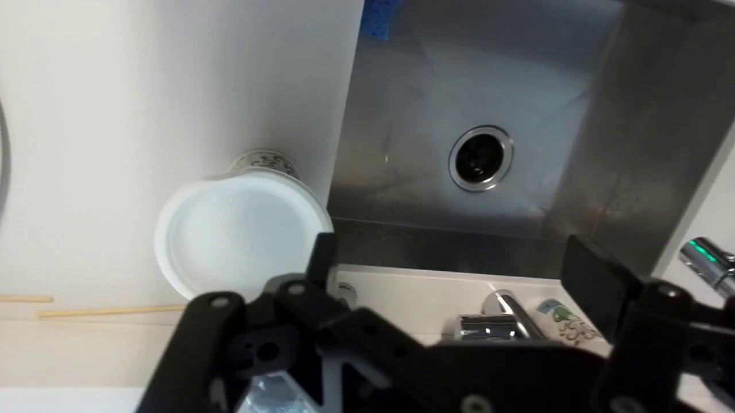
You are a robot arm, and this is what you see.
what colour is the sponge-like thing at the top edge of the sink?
it's blue.
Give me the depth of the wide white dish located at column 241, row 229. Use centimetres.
Maybe 37.5 centimeters.
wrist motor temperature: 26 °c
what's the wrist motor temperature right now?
26 °c
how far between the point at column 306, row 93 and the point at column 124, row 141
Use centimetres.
approx 19.5 centimeters
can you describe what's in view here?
the camera looks down on a pale counter next to a metal sink with a round drain. a round white dish or lid sits on the counter, with thin wooden sticks nearby and shiny chrome fittings along the sink's edge. black gripper parts cover much of the bottom of the view.
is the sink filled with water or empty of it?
it's empty, with no standing water in it.
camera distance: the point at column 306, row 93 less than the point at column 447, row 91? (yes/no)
yes
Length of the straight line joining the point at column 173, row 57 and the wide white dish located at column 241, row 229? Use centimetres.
Roughly 18.7 centimeters.
